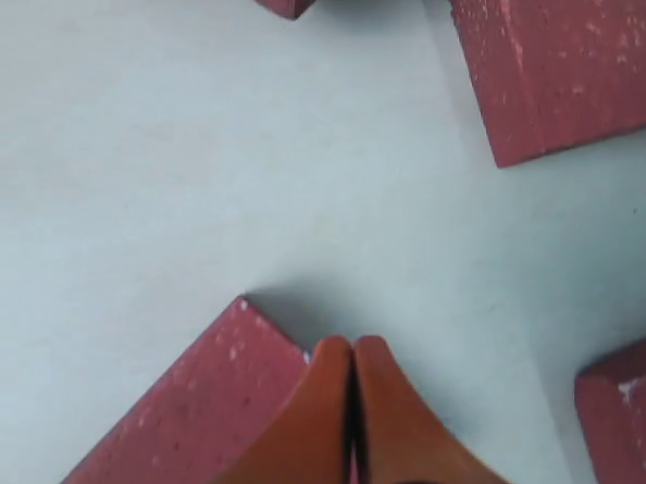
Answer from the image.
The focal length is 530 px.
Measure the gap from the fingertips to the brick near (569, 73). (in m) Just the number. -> 0.211
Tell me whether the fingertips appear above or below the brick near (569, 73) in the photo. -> below
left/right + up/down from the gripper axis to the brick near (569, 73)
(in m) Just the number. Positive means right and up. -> 0.107, 0.054
